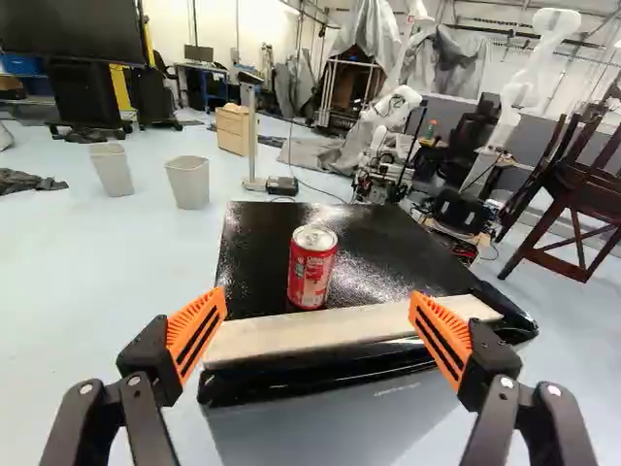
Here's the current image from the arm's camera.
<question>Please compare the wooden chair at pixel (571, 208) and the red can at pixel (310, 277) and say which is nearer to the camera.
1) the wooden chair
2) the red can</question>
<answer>2)</answer>
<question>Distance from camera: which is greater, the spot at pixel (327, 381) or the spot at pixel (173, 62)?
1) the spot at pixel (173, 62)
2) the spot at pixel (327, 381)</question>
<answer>1)</answer>
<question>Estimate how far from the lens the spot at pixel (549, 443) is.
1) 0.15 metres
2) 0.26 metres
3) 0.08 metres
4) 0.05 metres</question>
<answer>3)</answer>
